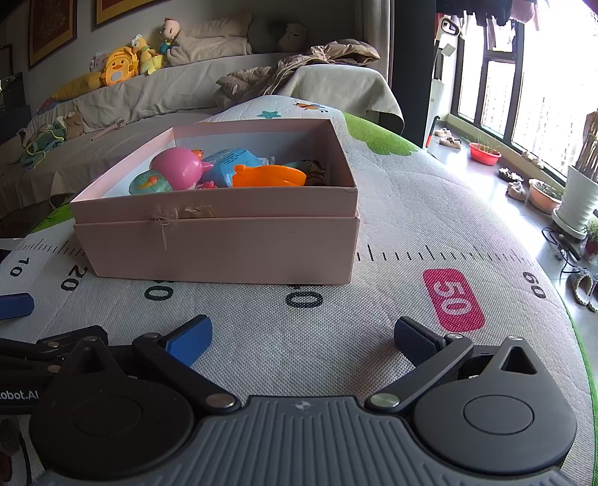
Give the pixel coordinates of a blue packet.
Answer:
[232,163]

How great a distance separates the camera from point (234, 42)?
3.596 feet

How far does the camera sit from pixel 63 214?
0.849 feet

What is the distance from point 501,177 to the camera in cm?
182.7

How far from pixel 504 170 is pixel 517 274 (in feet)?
7.689

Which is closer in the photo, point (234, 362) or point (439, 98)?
point (234, 362)

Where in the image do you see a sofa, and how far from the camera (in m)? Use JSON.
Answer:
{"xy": [150, 94], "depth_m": 1.192}

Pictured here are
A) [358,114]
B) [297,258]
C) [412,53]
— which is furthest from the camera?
[412,53]

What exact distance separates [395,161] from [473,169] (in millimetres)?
2082

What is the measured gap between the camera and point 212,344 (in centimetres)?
14.5

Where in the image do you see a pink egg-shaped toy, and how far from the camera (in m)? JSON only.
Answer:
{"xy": [179, 166], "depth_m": 0.196}

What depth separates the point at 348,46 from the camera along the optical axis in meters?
0.781

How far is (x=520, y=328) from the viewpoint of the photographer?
14.2 centimetres

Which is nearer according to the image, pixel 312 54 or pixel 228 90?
pixel 312 54

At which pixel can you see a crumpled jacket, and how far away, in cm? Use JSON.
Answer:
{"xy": [292, 71], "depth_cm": 70.3}

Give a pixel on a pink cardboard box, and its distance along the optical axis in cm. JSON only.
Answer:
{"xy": [224, 251], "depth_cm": 16.2}

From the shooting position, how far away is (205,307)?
166mm

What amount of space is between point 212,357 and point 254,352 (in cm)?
2.3

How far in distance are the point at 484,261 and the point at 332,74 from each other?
0.696m

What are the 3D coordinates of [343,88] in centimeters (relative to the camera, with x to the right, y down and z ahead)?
(11.7, -46.1, 68.4)

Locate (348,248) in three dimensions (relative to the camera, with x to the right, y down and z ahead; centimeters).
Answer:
(2.7, -0.2, 16.0)

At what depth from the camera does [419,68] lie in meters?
1.004

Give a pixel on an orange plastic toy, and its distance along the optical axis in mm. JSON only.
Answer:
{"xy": [269, 176], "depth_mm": 178}
